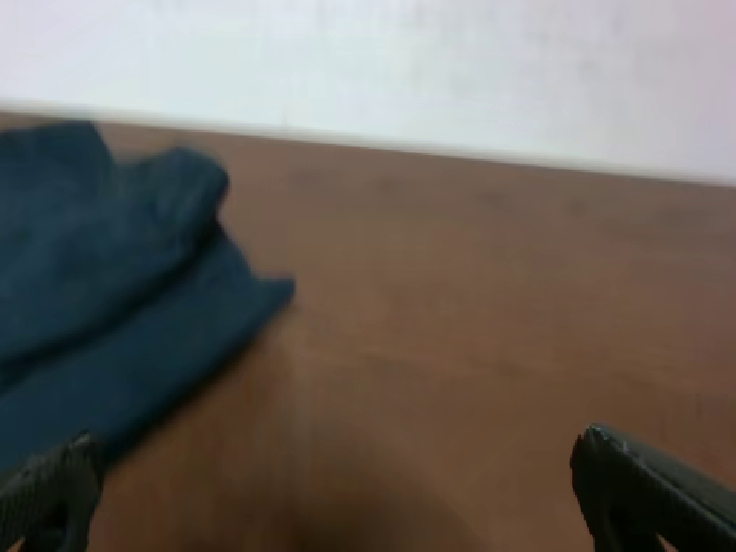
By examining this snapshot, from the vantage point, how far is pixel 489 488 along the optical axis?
0.267m

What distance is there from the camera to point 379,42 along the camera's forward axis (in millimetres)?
535

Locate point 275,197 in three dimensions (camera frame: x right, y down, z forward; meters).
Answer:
(-0.090, -0.076, 0.479)

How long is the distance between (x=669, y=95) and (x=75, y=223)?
0.611m

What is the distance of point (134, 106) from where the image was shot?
574 mm

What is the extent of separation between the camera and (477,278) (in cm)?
41.7

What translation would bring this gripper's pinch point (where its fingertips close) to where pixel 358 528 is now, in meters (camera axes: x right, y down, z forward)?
(0.001, 0.088, 0.145)

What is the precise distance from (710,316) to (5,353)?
48.6cm

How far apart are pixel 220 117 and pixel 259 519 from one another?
0.478m

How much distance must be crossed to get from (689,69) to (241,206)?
1.648 feet

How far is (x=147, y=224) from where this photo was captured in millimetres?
269

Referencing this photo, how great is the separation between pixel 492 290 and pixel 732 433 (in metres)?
0.176

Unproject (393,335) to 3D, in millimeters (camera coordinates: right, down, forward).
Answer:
(17, 41, 349)

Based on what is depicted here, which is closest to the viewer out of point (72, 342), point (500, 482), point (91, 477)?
point (91, 477)

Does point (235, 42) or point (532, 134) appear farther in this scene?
point (532, 134)

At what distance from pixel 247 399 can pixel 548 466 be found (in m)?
0.175

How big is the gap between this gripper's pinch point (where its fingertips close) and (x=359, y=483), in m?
0.179

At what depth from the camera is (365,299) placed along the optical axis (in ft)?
1.232

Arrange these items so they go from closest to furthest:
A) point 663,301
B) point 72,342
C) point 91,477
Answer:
point 91,477
point 72,342
point 663,301

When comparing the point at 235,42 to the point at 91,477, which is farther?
the point at 235,42

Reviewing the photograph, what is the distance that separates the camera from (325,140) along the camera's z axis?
600 millimetres

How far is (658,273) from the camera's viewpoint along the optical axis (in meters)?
0.461

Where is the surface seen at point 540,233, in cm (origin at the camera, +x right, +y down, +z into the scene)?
(16.5, -4.1, 48.9)

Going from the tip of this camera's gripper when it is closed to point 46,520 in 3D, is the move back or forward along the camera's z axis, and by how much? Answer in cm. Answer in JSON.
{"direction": "back", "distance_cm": 1.9}

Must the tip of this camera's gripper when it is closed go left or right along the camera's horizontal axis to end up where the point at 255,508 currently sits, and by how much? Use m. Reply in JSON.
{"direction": "left", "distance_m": 0.049}

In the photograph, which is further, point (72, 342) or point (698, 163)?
point (698, 163)

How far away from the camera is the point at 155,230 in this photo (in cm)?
27.1
